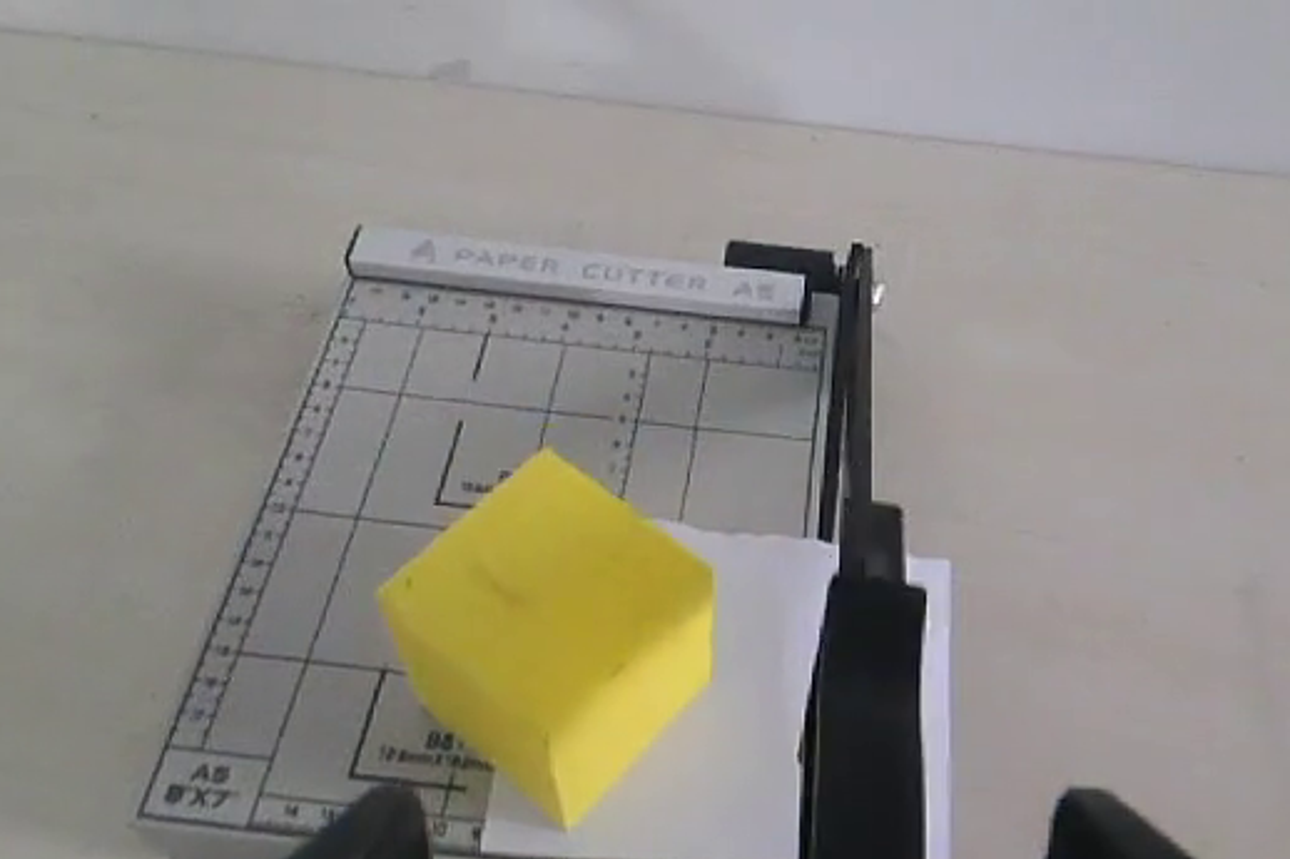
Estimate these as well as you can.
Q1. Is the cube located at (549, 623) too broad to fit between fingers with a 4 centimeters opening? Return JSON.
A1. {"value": true}

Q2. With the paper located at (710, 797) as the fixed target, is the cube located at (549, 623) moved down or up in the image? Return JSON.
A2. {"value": "down"}

